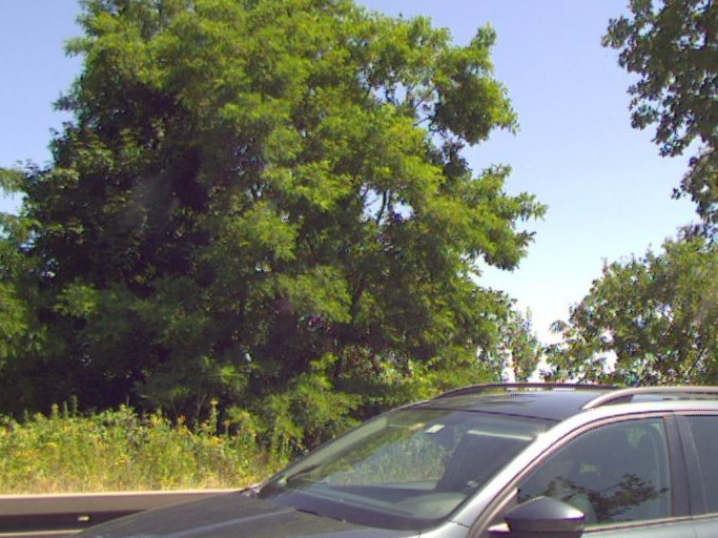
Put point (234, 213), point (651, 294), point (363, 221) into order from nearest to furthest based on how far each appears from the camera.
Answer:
point (234, 213) < point (363, 221) < point (651, 294)

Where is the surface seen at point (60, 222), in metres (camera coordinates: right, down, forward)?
(-6.08, -0.89, 21.18)

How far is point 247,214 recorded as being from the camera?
18.7 m

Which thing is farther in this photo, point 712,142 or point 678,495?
point 712,142

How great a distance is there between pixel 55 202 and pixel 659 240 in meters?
15.3

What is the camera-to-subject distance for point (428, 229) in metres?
20.3

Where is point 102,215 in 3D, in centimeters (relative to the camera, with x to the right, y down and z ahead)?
(-530, -104, 2151)

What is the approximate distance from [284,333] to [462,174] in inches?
209

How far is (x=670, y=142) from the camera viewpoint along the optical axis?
10.2 meters

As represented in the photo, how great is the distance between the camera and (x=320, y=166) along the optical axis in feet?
67.2

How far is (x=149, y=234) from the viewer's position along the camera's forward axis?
21356 millimetres

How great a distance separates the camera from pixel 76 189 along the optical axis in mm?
21694

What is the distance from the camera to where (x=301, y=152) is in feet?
67.2

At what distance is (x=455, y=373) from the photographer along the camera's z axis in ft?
69.0

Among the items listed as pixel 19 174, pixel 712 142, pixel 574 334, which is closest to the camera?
pixel 712 142

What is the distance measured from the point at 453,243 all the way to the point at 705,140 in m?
10.8

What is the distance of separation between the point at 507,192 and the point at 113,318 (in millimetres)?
9715

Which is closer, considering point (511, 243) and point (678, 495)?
point (678, 495)

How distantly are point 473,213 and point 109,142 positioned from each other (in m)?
8.07

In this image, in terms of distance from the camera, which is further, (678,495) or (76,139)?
(76,139)

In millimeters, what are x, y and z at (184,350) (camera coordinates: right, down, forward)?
(-3480, 1575, 20563)

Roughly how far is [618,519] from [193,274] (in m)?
19.7

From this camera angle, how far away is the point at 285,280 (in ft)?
61.3
